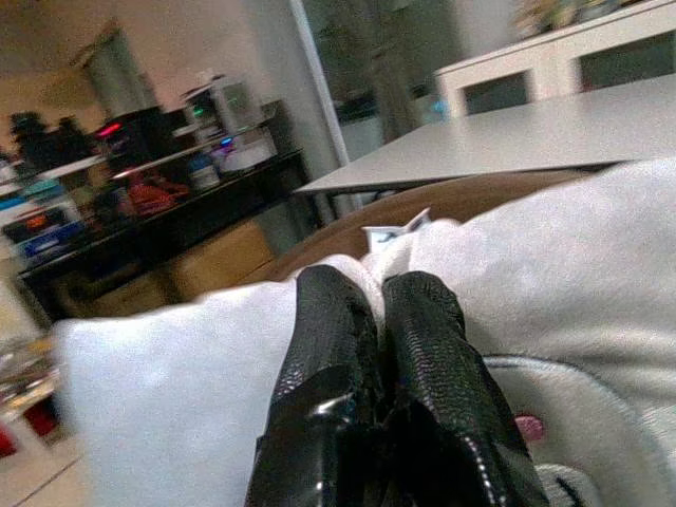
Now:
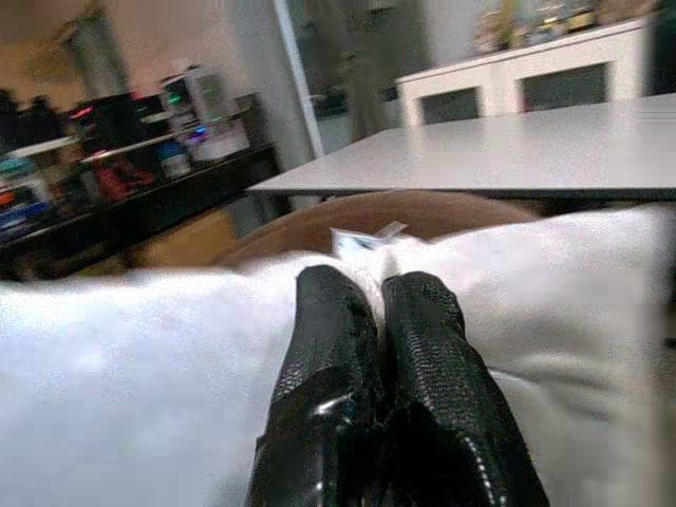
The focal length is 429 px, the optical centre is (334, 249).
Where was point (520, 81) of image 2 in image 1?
[576, 60]
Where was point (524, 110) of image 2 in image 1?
[581, 90]
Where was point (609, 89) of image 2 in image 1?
out of view
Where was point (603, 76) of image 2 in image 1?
[675, 44]
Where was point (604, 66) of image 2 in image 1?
out of view
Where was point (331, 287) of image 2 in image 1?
on the gripper
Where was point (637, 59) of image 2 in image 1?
out of view
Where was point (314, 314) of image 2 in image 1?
on the gripper
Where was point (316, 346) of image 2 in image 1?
on the gripper
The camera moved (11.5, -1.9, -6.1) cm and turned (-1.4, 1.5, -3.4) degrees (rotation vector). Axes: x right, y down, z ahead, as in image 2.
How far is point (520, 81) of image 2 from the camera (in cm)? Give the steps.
Match in image 1: (576, 60)
Lens distortion: small
Corrected for the turn = (576, 60) rotated by (1.4, -1.5, 3.4) degrees = (575, 65)
Shift in x = 575 − 520 = 55 px
Pixels from centre = 575 − 334 = 241 px
Depth = (focal length × move right − pixels from centre × move ahead) ÷ shift = (429 × 11.5 − 241 × (-6.1)) ÷ 55 = (4933.5 − (-1470.1)) ÷ 55 = 6403.6 ÷ 55 = 116.4 cm
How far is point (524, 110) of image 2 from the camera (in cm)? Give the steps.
Match in image 1: (581, 90)
Lens distortion: small
Corrected for the turn = (581, 90) rotated by (1.4, -1.5, 3.4) degrees = (578, 95)
Shift in x = 578 − 524 = 54 px
Pixels from centre = 578 − 334 = 244 px
Depth = (focal length × move right − pixels from centre × move ahead) ÷ shift = (429 × 11.5 − 244 × (-6.1)) ÷ 54 = (4933.5 − (-1488.4)) ÷ 54 = 6421.9 ÷ 54 = 118.9 cm
